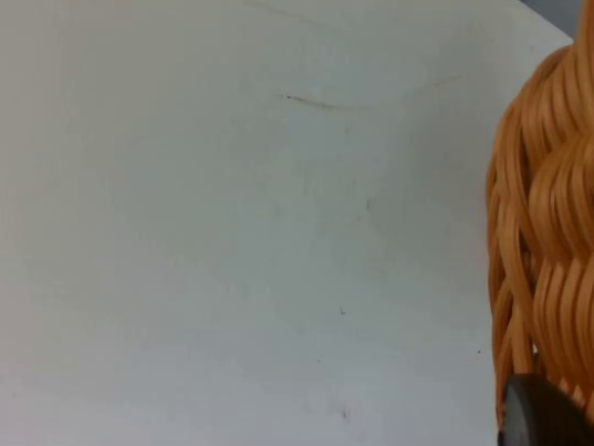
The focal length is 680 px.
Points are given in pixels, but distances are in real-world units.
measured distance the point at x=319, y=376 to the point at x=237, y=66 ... 18.6 cm.
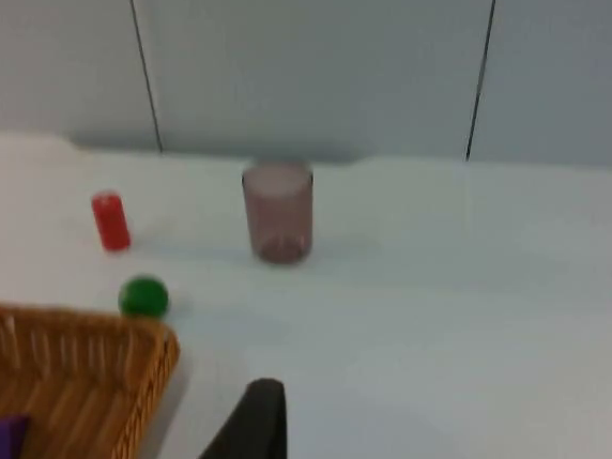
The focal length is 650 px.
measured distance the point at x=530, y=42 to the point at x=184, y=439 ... 55.2 cm.
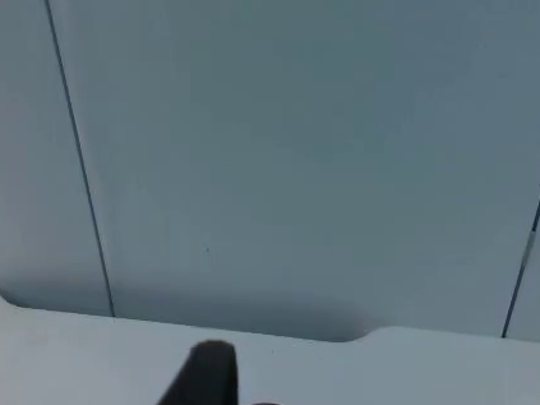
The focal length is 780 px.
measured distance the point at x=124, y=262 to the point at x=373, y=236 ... 26.0 cm.
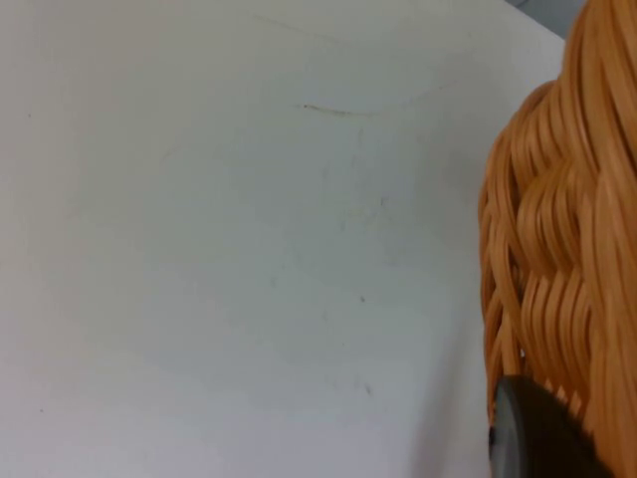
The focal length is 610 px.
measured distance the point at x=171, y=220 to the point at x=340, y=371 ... 14.1 cm.
